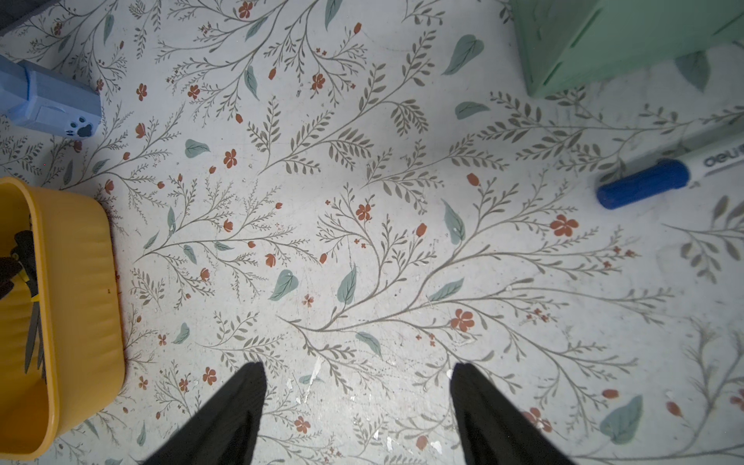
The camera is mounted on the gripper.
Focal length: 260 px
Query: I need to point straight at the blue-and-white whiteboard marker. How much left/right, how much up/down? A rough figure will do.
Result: right: 168 millimetres, up: 41 millimetres
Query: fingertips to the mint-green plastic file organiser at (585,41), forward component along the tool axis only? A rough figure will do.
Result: 91 millimetres
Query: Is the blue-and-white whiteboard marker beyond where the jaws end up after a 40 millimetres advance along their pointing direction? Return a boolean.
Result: true
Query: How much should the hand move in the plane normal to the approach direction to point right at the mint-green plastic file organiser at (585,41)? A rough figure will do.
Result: right: 110 millimetres, up: 107 millimetres
